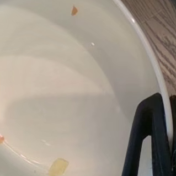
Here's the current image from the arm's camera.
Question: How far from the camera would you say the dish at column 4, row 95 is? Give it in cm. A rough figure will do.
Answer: around 18 cm

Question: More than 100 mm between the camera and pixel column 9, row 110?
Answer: yes

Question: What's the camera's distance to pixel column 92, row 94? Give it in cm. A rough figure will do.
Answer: around 18 cm

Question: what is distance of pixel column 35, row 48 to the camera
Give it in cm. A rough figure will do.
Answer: around 18 cm

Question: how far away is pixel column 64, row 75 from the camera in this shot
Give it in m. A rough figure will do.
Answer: around 0.18 m

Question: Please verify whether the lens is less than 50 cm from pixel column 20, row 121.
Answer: yes

